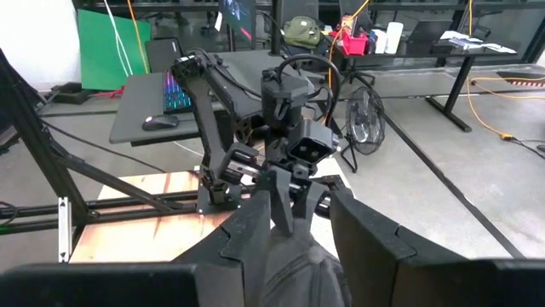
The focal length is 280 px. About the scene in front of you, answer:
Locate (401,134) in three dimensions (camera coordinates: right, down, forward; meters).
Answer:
(1.205, -0.184, 2.684)

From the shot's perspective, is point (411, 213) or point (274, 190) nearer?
point (274, 190)

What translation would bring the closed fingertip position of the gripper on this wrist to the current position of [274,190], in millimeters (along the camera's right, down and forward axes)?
(-14, 25, 214)

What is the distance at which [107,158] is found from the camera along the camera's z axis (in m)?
2.283

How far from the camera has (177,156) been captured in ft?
7.635

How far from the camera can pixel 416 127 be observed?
2792 mm

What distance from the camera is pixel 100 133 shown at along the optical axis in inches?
102.08

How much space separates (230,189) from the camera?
78.4 cm

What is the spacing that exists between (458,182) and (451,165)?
211 mm

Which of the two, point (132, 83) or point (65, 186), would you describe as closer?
point (65, 186)

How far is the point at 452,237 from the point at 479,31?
3307mm

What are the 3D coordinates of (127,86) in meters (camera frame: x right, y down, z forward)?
(-0.710, -0.313, 1.291)

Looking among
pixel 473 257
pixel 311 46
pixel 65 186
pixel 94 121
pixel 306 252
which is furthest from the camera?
pixel 311 46

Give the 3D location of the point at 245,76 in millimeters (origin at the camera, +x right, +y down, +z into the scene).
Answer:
(-142, -337, 1214)

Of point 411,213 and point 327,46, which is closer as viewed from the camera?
point 411,213

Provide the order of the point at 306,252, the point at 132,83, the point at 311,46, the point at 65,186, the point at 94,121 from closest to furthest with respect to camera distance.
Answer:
the point at 306,252 → the point at 65,186 → the point at 132,83 → the point at 94,121 → the point at 311,46

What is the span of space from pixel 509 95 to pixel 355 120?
2.629m

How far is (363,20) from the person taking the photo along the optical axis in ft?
7.401

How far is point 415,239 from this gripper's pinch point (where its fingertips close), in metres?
0.049

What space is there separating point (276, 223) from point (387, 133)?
2.632 metres

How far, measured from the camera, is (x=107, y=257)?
2.173 feet

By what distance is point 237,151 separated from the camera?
0.332 m

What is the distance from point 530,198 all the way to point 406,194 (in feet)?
2.996

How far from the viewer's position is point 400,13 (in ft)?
11.487

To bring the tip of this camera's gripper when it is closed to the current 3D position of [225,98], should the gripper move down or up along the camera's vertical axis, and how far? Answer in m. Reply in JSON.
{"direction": "up", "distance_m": 0.119}

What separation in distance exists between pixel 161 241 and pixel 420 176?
206.5 centimetres

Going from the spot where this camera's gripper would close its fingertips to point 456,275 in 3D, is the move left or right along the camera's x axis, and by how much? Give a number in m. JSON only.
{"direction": "right", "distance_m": 0.017}
